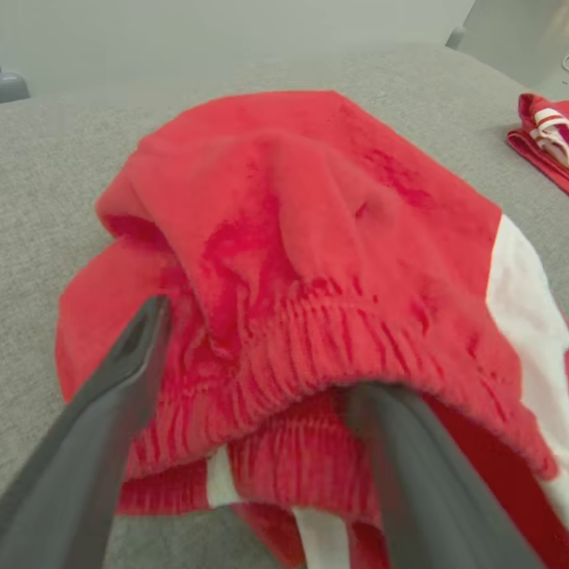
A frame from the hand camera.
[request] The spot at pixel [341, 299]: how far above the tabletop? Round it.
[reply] 8cm
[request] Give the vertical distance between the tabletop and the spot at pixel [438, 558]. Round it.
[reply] 9cm
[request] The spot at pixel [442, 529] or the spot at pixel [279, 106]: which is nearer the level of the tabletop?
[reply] the spot at pixel [279, 106]
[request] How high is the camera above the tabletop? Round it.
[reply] 15cm
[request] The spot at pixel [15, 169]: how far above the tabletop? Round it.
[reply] 0cm
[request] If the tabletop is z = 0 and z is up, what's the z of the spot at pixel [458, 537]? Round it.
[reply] 9cm
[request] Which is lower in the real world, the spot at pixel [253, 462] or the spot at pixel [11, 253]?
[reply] the spot at pixel [11, 253]
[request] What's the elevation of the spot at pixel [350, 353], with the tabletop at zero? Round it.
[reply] 8cm
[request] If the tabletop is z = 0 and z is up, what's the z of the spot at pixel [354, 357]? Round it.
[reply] 9cm
